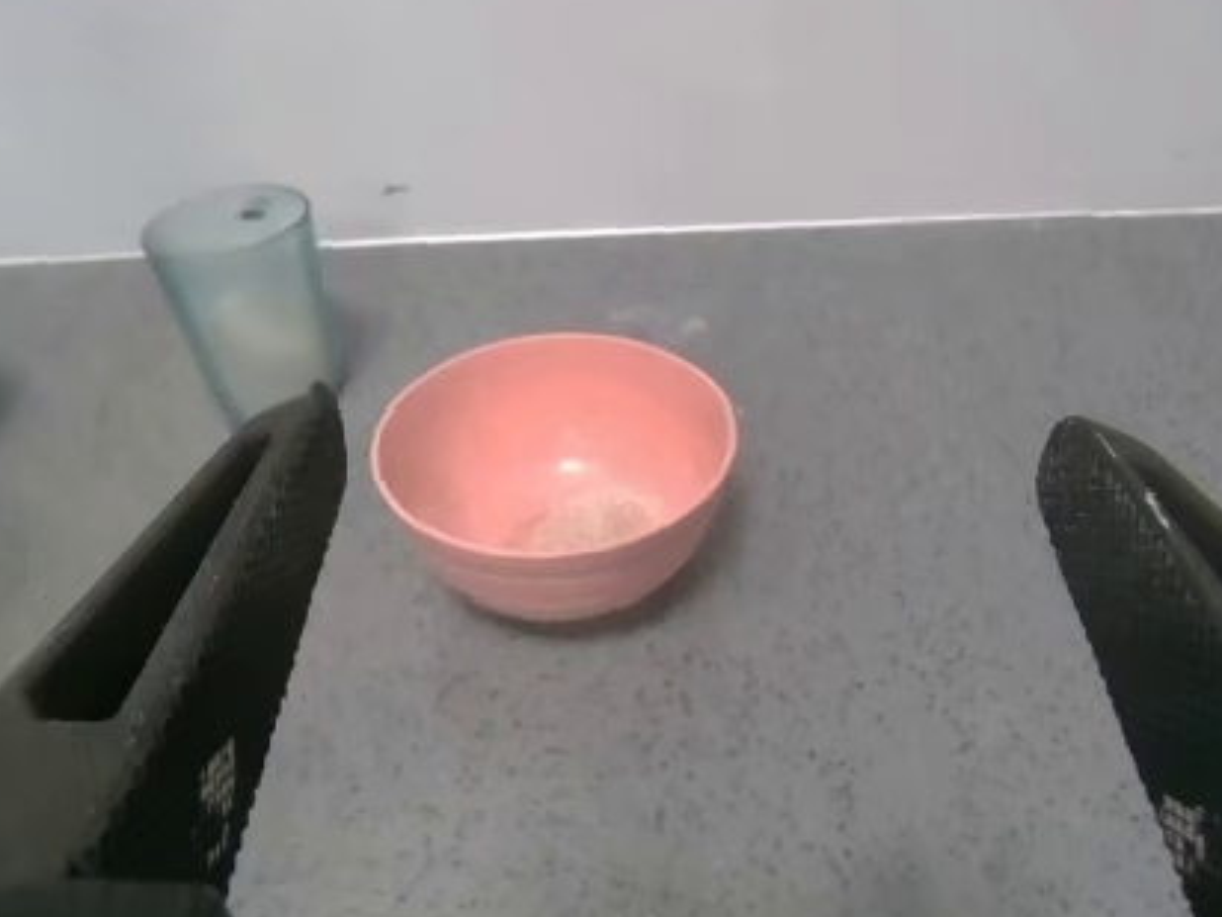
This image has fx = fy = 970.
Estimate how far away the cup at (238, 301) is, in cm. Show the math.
True span ≈ 7.4 cm
Edges: (180, 324), (318, 271)
Span in pixels = √((318 - 180)² + (324 - 271)²) = 148 px
Distance = focal length · true span / span in pixels = 970 · 7.4 / 148 = 48.5 cm
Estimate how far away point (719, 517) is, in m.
0.46
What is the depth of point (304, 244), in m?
0.49
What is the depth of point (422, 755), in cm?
36.2
